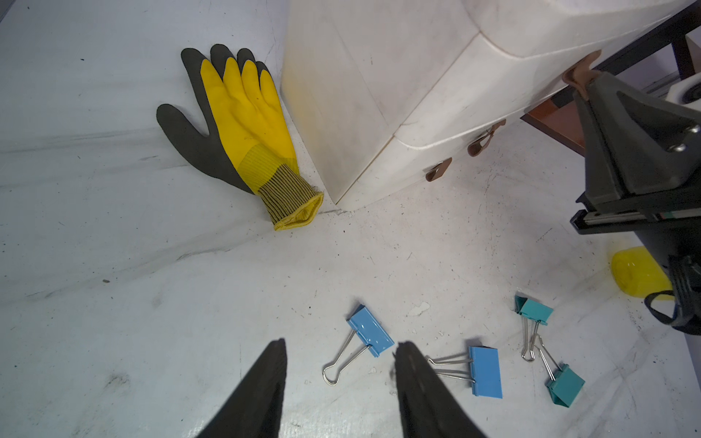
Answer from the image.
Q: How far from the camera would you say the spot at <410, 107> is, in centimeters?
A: Approximately 15.7 cm.
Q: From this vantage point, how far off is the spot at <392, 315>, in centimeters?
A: Roughly 30.4 cm.
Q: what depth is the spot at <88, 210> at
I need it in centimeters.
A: Approximately 23.6 cm.
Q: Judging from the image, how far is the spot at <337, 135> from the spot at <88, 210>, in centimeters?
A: 25.0 cm
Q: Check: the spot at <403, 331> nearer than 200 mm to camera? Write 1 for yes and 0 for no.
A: 0
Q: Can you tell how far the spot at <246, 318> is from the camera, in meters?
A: About 0.254 m.
